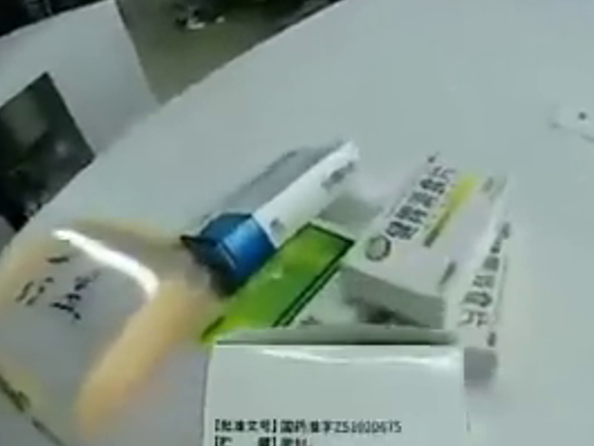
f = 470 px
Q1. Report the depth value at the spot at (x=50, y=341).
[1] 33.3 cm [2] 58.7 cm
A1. [1] 33.3 cm

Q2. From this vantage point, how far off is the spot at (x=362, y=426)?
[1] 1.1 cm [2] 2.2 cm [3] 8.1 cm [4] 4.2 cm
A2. [3] 8.1 cm

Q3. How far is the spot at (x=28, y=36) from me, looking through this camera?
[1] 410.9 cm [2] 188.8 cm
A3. [2] 188.8 cm

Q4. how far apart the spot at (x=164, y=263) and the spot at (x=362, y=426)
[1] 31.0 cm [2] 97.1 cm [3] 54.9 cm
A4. [1] 31.0 cm

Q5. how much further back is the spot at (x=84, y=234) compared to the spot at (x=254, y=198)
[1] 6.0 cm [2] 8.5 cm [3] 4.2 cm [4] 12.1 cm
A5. [2] 8.5 cm

